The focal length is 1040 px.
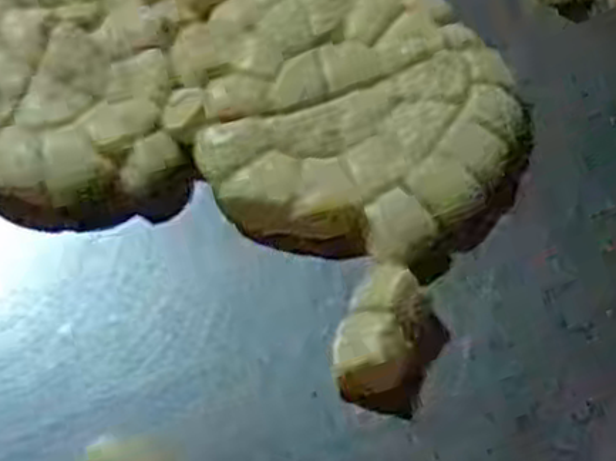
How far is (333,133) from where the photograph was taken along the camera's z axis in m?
0.627

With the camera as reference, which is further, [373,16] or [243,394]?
[373,16]

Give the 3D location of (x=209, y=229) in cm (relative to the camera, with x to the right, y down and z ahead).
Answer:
(-5.8, 0.0, 61.7)

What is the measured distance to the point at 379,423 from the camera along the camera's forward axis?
56.2 centimetres

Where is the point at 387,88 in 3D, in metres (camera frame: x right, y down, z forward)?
(0.049, -0.086, 0.640)

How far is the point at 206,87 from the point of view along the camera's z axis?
0.637 metres

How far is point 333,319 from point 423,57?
17.7cm

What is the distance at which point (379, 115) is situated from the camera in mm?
632

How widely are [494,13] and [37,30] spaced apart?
327 millimetres

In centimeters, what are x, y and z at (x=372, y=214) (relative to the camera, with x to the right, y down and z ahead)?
(3.7, -0.9, 60.1)

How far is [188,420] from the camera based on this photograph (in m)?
0.556

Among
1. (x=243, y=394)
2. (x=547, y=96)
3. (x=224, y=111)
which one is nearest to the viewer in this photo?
(x=243, y=394)

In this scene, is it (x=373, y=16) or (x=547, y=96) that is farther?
(x=547, y=96)

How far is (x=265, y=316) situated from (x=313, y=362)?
40 millimetres

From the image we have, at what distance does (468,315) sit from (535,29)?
0.271 m

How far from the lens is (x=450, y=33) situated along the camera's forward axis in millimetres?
661

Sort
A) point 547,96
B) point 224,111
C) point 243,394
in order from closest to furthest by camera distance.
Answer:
point 243,394 → point 224,111 → point 547,96

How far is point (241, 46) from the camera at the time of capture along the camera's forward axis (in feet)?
2.142

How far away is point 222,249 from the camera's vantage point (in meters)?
0.612

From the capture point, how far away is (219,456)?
551mm

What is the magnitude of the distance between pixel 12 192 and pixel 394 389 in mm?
247

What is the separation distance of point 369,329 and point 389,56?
184 mm

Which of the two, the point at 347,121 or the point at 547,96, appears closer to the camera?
the point at 347,121
